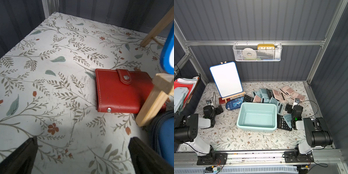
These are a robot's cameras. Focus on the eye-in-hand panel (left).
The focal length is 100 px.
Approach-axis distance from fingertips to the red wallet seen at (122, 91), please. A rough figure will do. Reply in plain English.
Roughly 74 mm ahead of the tips.

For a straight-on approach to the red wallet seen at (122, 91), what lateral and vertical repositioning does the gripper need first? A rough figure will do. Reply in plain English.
The offset is 65 mm to the right and 11 mm up.

